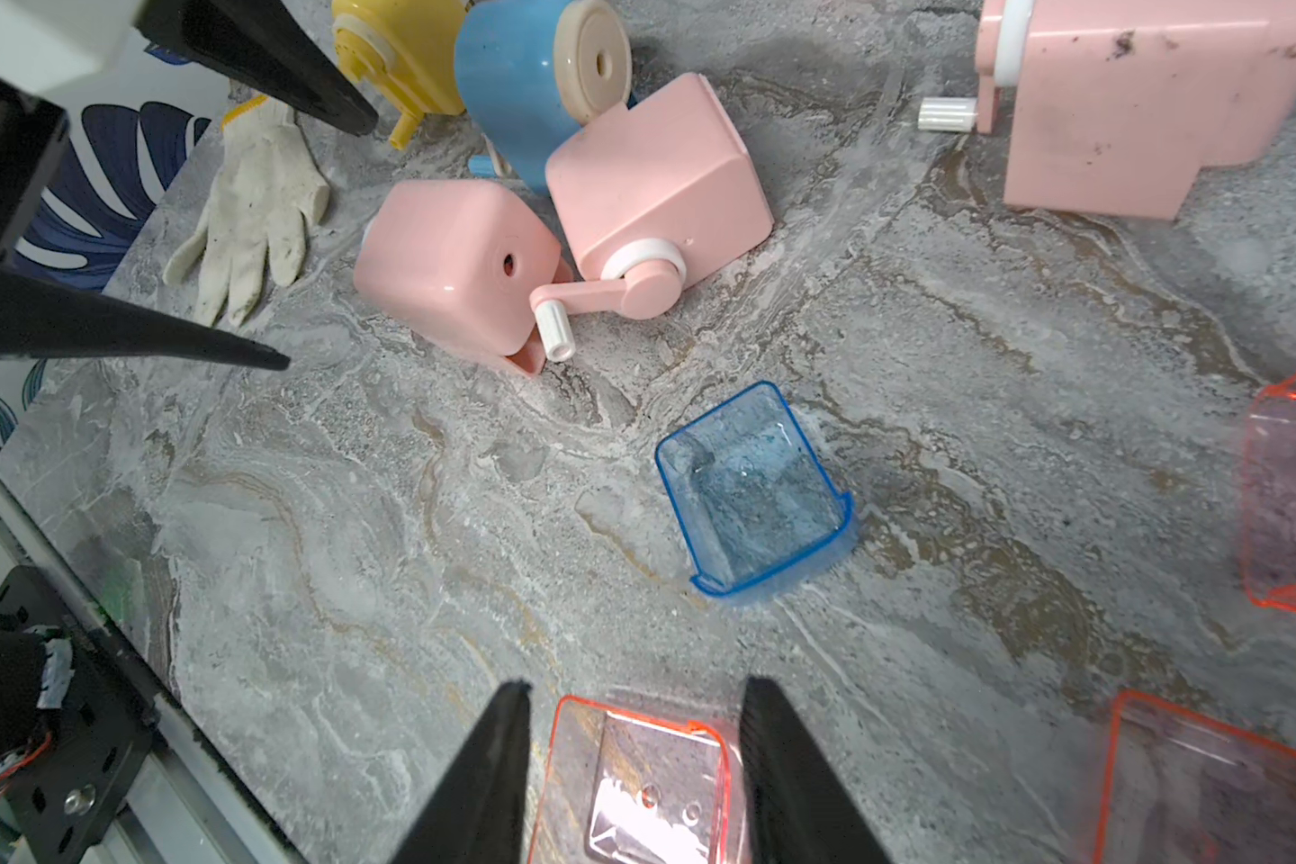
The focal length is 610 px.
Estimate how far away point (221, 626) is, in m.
0.310
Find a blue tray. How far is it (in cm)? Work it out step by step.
Location: (766, 516)
Edges: (684, 536), (818, 460)
Size in the image = √((818 − 684)² + (536 − 460)²) = 154 px
Physical size ≈ 5.6 cm
Distance = focal length × physical size ÷ size in the image = 610 × 5.6 ÷ 154 = 22.2 cm
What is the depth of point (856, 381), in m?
0.226
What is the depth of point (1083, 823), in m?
0.158
